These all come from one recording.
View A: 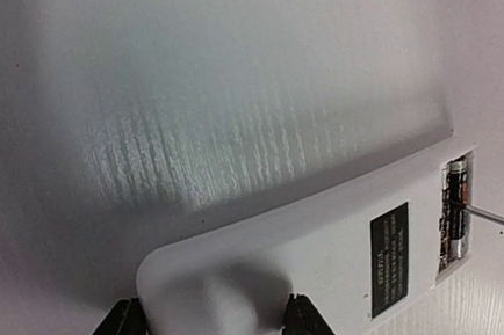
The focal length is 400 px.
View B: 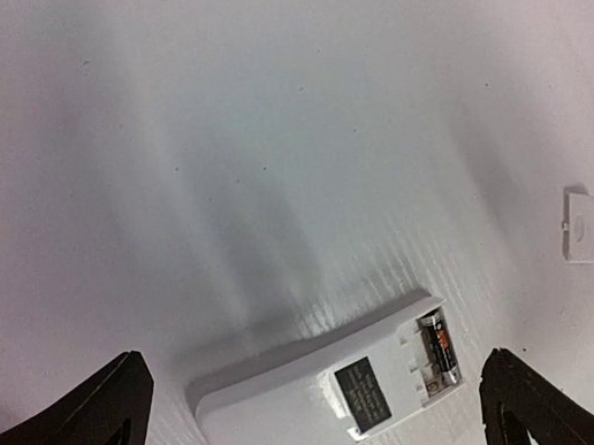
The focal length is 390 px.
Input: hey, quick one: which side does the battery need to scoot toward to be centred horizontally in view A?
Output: left
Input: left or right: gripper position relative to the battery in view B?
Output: left
